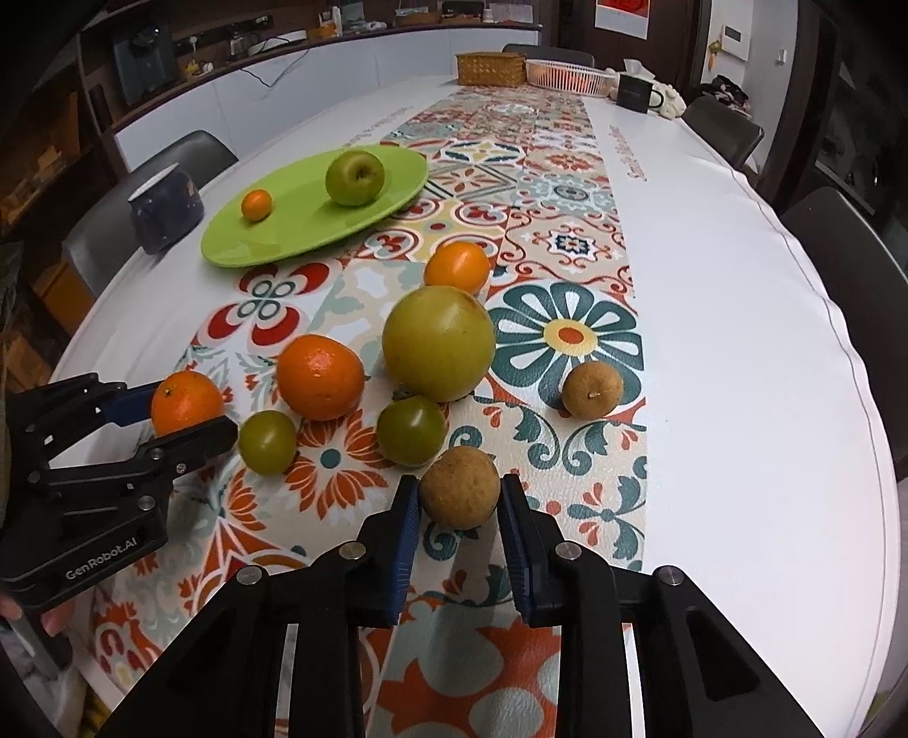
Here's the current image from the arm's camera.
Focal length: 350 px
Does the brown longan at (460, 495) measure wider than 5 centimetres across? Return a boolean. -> false
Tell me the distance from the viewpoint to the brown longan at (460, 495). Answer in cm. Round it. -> 10 centimetres
